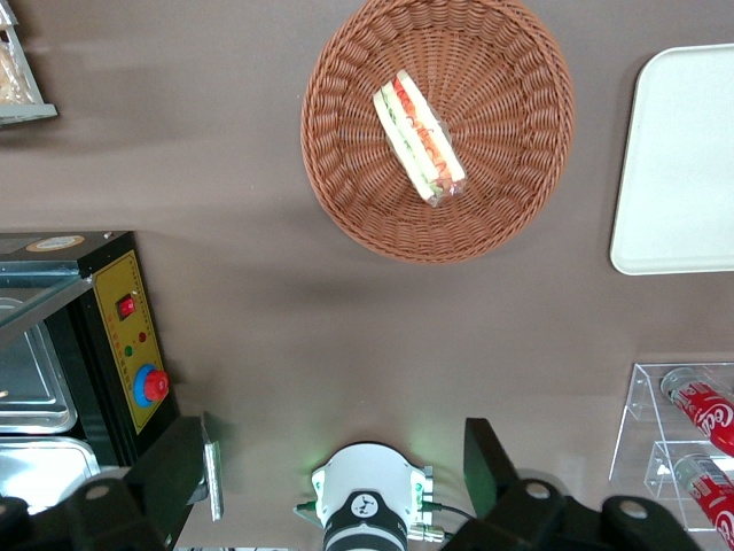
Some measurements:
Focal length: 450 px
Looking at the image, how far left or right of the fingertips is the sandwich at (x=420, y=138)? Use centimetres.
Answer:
6.4 centimetres right.
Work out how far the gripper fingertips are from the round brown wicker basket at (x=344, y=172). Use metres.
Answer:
0.415 metres.
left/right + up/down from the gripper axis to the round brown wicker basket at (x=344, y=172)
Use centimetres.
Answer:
1.6 centimetres left, 11.9 centimetres up.
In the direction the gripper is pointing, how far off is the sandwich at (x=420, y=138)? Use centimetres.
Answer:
30.9 centimetres.
